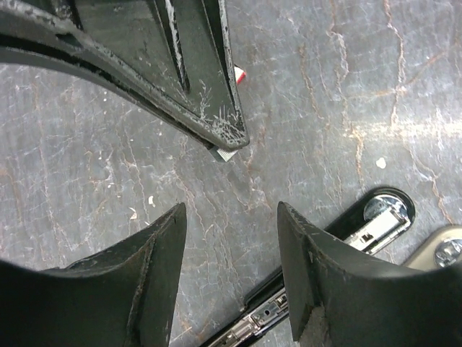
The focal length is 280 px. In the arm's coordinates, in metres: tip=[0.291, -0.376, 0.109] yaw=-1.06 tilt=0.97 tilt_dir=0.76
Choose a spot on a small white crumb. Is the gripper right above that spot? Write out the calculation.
Small white crumb: pixel (380, 163)
Spot straight below the gripper: (270, 203)
Gap right in the image: about 0.085 m
Gap up in the image: about 0.031 m
Image right, in the arm's axes = (cos(yaw), sin(yaw)) = (cos(-1.06), sin(-1.06)) = (0.489, -0.872)
Image up, in the arm's axes = (-sin(yaw), cos(yaw)) = (0.872, 0.489)
Move = gap right * image right + gap up * image up = 0.085 * (0.489, -0.872) + 0.031 * (0.872, 0.489) = (0.069, -0.059) m
New position = tip + move = (0.291, -0.376) + (0.069, -0.059) = (0.360, -0.435) m
Length of the move = sqrt(0.069^2 + (-0.059)^2) = 0.091 m
Lined up (within 0.02 m)? 0.091 >= 0.02, so no
